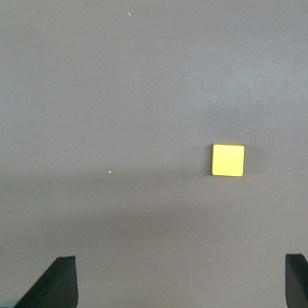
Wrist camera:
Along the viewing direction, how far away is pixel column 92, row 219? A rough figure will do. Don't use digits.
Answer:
twenty-six inches
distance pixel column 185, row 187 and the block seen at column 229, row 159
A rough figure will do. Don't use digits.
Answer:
four inches
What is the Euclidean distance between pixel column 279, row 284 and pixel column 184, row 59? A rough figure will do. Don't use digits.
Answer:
seventeen inches
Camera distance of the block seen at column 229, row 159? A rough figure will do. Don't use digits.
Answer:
twenty-two inches
